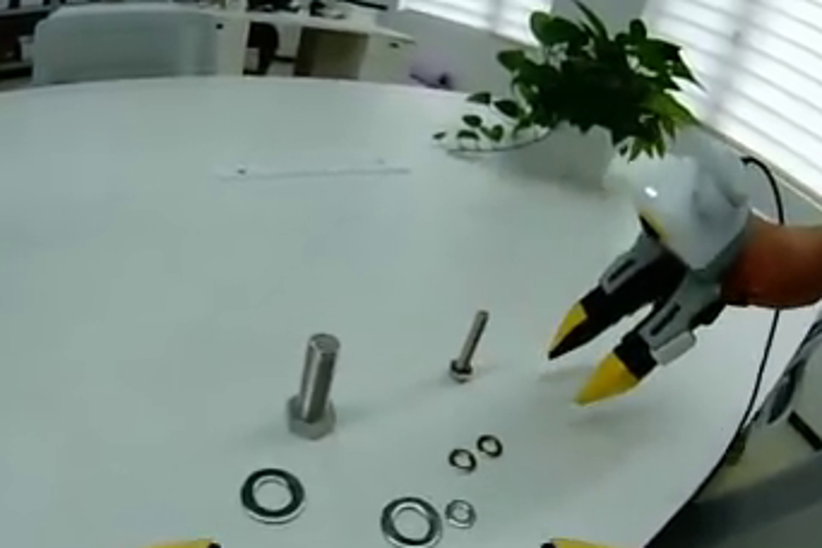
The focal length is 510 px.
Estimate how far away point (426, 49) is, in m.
3.312
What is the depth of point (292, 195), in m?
0.595
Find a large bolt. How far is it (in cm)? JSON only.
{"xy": [311, 417], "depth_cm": 31.4}
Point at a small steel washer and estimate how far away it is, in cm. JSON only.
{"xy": [263, 477], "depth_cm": 28.7}
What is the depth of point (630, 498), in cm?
32.7
